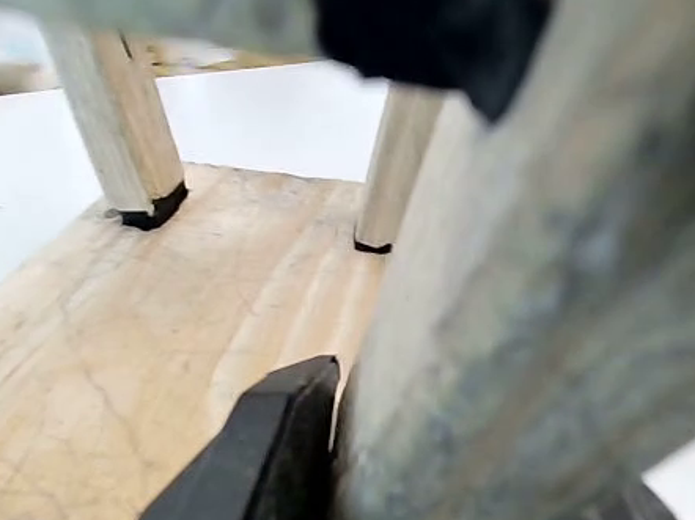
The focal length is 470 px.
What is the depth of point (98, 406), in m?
0.131
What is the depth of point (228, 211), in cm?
22.6
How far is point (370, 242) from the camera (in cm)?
21.6
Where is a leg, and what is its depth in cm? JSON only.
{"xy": [109, 84], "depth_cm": 18.2}
